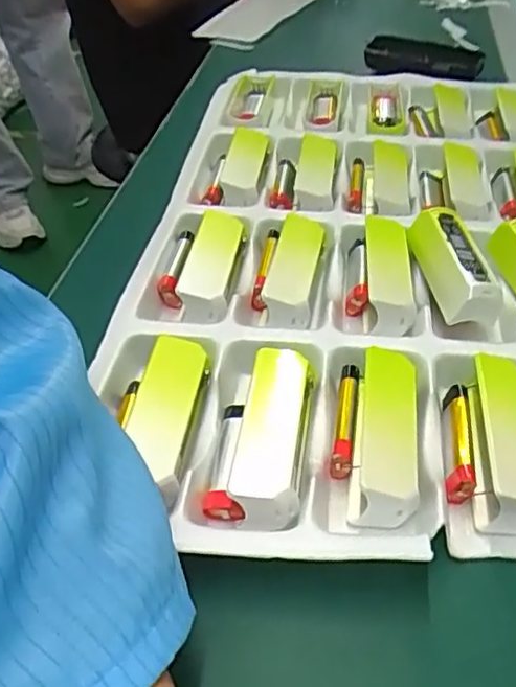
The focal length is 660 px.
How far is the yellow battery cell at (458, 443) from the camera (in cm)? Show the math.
Opposite edges: (458, 383), (461, 504)
Actual size ≈ 5.3 cm
Size in the image = sqrt((461 - 458)^2 + (504 - 383)^2) = 121 px
Distance = focal length * actual size / size in the image = 660 * 5.3 / 121 = 28.9 cm
